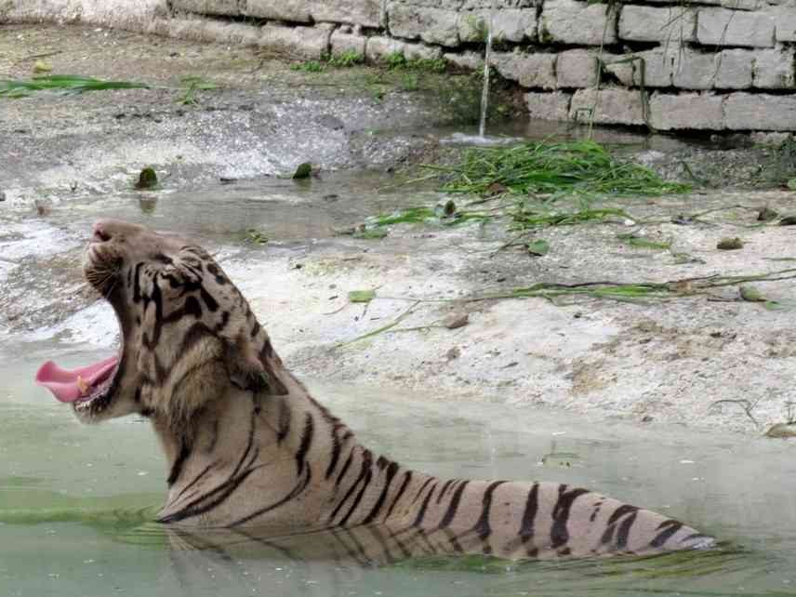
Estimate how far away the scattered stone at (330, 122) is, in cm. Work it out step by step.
Opposite edges: (317, 116), (344, 128)
Actual span ≈ 21.1 cm
Span in the image = √((344 - 317)² + (128 - 116)²) = 30 px
Focal length ≈ 3120 px
Depth = focal length × actual span / span in the image = 3120 × 21.1 / 30 = 2194.4 cm
